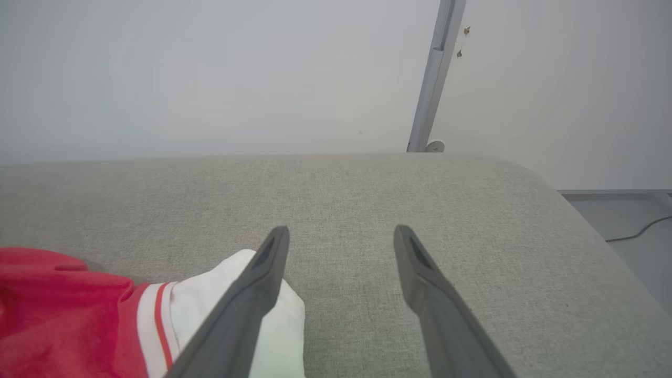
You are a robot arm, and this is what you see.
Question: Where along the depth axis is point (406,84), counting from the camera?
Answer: About 47.3 centimetres from the camera.

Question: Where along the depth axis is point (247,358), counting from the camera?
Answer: About 6.6 centimetres from the camera.

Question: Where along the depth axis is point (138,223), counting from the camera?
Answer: About 24.2 centimetres from the camera.

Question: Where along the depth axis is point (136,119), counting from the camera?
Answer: About 45.3 centimetres from the camera.

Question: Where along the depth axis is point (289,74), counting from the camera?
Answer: About 43.9 centimetres from the camera.

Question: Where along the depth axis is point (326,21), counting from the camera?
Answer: About 39.5 centimetres from the camera.

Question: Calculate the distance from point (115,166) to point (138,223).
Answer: It's about 14.2 centimetres.

